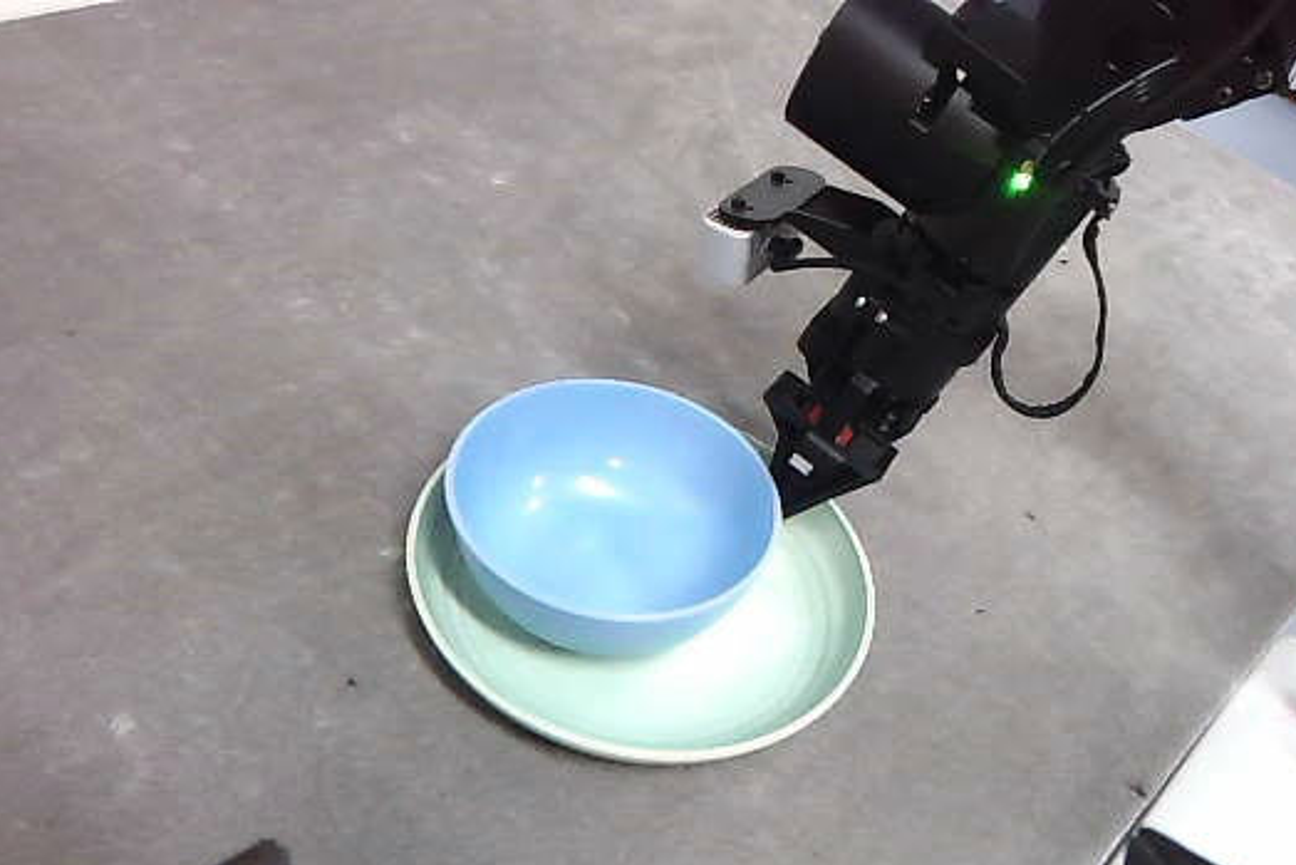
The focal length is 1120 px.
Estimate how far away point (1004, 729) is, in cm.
48.8
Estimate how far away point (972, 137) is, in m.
0.375
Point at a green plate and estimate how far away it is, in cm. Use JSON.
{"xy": [779, 658], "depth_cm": 48.7}
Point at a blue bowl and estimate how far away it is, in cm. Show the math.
Pixel: (613, 509)
Endpoints: (456, 440), (747, 585)
Apparent size = √((747 - 456)² + (585 - 440)²) = 325 px
Real size ≈ 13.4 cm
Depth = focal length · real size / apparent size = 1120 · 13.4 / 325 = 46.2 cm
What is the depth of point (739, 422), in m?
0.588
